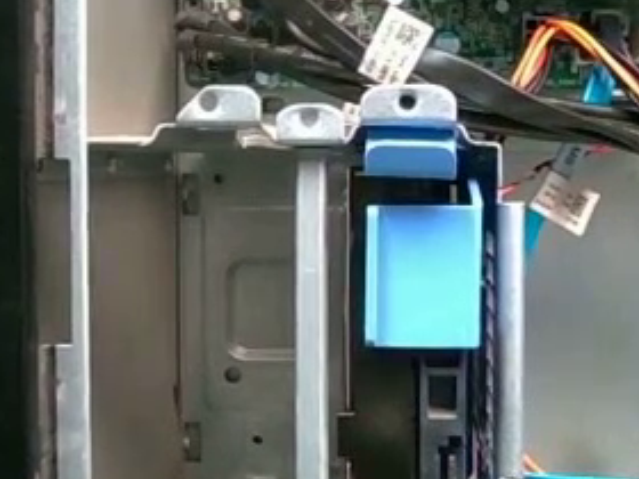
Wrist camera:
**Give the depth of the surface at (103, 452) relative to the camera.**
Approximately 23.5 cm

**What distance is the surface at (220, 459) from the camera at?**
Approximately 32.9 cm

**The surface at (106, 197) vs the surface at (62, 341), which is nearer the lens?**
The surface at (62, 341)

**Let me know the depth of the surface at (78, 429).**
Approximately 16.2 cm

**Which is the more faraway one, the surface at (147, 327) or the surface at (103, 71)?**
The surface at (147, 327)

